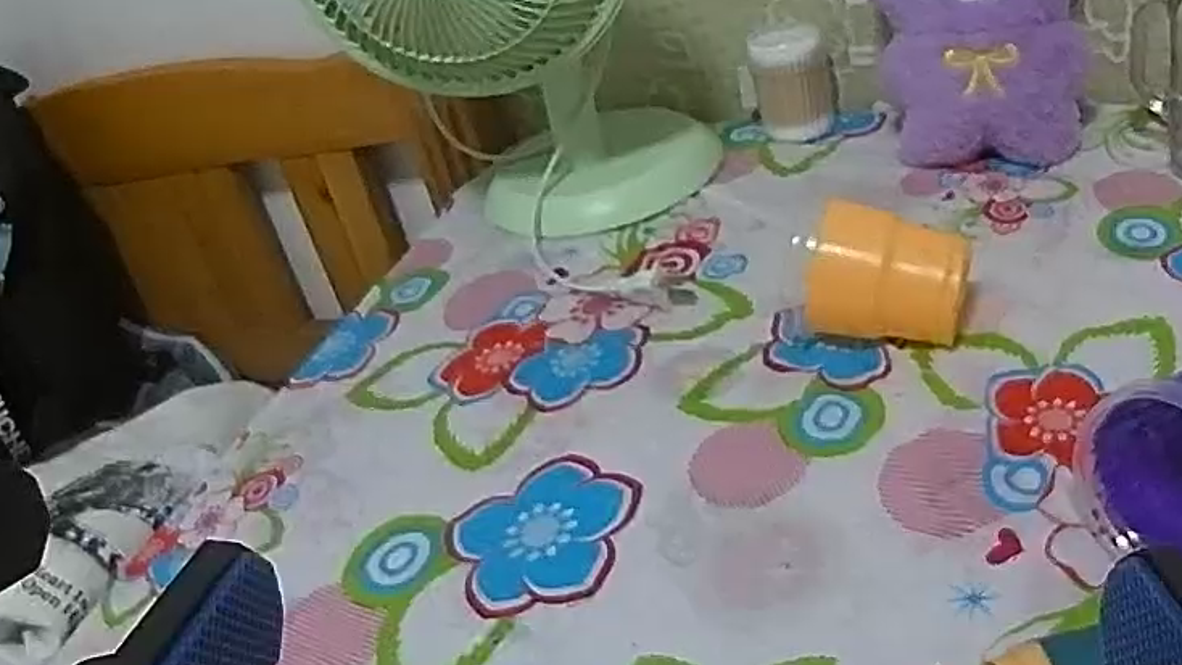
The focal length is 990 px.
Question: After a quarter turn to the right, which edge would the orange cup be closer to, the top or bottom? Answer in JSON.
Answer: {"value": "bottom"}

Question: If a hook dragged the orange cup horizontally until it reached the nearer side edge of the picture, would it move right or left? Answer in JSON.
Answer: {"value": "right"}

